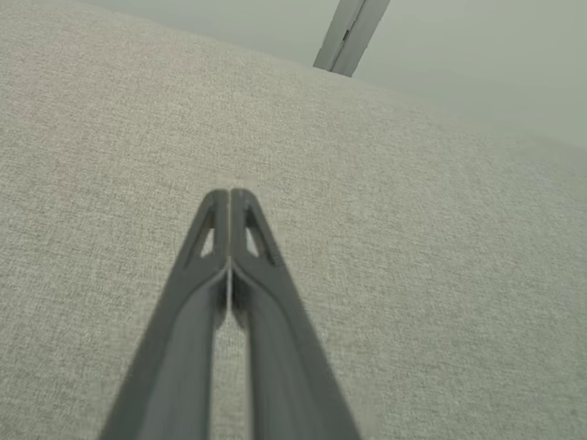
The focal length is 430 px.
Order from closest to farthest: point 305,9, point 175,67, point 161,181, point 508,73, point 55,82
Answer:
point 161,181
point 55,82
point 175,67
point 305,9
point 508,73

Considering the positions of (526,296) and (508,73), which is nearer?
(526,296)

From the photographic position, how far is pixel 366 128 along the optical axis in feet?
1.170

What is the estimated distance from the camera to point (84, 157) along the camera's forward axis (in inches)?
8.56

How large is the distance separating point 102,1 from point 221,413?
67.5 centimetres

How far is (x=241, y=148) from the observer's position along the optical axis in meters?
0.274

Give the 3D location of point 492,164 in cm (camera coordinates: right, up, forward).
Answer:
(16.8, 4.8, 38.7)

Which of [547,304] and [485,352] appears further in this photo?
[547,304]

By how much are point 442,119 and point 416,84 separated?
0.398 meters

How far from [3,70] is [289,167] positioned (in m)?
0.204

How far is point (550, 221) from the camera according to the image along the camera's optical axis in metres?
0.348

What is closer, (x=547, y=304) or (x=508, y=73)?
(x=547, y=304)

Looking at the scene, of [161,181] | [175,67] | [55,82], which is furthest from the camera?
[175,67]

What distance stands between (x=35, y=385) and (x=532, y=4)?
852 millimetres

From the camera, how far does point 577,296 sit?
29.5cm

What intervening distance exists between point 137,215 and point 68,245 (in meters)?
0.037

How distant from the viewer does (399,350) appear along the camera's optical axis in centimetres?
21.6

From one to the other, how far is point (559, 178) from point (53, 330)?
0.431 metres

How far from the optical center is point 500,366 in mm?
233

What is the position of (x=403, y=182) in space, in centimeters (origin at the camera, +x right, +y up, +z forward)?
(7.7, 2.7, 31.4)

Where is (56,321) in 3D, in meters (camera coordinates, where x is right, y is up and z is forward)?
(-0.094, -0.041, 0.159)

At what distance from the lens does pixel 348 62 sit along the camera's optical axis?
74.7cm

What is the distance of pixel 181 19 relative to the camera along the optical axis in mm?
650
